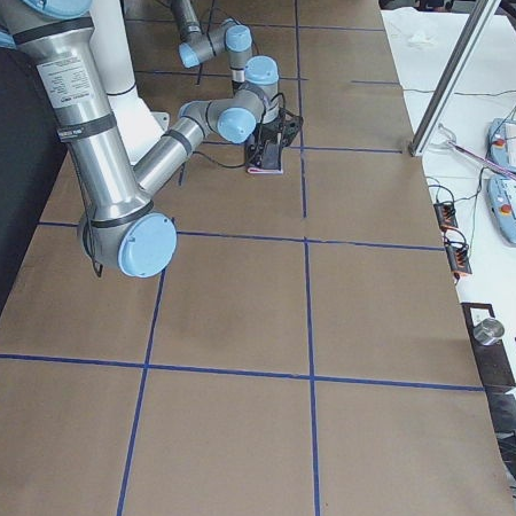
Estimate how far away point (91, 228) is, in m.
0.78
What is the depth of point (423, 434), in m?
0.93
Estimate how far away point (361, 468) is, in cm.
89.4
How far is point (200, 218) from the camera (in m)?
1.28
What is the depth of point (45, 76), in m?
0.62
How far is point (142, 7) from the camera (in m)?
2.02
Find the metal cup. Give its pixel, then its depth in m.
(486, 331), 1.078 m
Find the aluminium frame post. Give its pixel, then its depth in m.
(454, 76), 1.186 m
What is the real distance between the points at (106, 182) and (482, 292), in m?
1.14
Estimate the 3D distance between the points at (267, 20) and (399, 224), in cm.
125.0
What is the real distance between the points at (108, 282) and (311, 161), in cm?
77.1
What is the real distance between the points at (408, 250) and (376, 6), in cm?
145.3
